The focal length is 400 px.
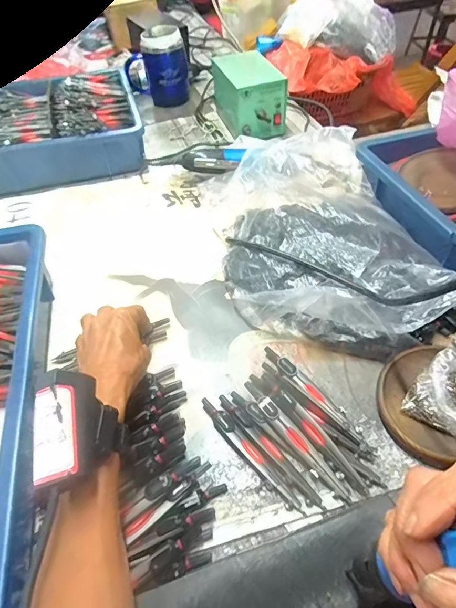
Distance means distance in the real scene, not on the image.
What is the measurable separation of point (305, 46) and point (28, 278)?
76.6 centimetres

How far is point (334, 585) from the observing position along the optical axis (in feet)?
0.94

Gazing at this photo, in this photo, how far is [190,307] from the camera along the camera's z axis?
479 millimetres

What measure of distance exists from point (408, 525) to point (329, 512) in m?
0.16

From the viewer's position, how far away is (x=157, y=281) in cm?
50.9

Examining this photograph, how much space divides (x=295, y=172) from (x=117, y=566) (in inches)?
20.28

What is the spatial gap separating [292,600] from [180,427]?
158 mm

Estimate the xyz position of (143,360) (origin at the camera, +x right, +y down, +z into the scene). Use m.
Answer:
(-0.075, 0.050, 0.352)

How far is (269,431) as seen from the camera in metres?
0.37

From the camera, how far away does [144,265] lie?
529 millimetres

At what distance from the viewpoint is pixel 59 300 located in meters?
0.49

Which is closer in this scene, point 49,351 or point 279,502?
point 279,502

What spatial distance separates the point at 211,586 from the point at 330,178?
1.690ft

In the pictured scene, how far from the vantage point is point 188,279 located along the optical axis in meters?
0.51

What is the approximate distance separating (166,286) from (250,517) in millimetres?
281

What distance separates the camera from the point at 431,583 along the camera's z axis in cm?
16.7

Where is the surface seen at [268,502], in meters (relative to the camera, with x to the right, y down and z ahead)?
(0.034, 0.167, 0.334)

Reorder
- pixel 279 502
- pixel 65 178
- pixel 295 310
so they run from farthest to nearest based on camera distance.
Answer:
1. pixel 65 178
2. pixel 295 310
3. pixel 279 502

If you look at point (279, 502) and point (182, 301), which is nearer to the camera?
point (279, 502)

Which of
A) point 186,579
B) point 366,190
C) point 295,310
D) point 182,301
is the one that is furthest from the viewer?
point 366,190

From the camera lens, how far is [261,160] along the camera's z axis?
22.75 inches

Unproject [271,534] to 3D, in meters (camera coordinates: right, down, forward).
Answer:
(0.035, 0.184, 0.318)
